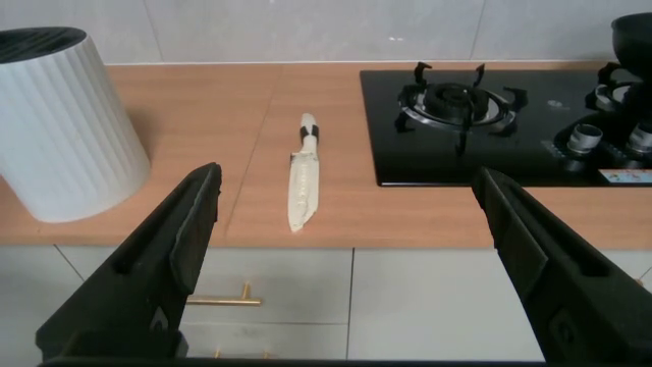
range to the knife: 47cm
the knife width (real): 4cm
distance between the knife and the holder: 28cm
